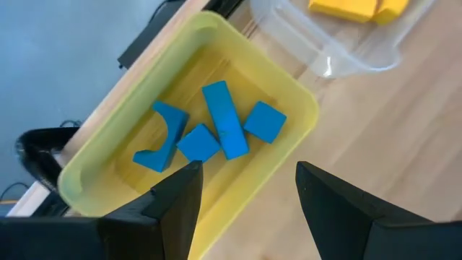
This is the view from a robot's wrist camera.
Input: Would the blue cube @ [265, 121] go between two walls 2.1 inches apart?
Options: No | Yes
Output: Yes
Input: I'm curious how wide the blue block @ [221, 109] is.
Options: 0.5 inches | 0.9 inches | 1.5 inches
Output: 0.9 inches
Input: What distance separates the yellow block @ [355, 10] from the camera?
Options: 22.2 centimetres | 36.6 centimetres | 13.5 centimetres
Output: 22.2 centimetres
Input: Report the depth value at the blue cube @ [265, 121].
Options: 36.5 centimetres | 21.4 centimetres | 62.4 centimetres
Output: 21.4 centimetres
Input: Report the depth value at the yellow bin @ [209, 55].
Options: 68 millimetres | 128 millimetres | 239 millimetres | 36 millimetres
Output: 239 millimetres
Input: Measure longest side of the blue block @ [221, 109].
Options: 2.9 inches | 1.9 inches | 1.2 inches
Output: 2.9 inches
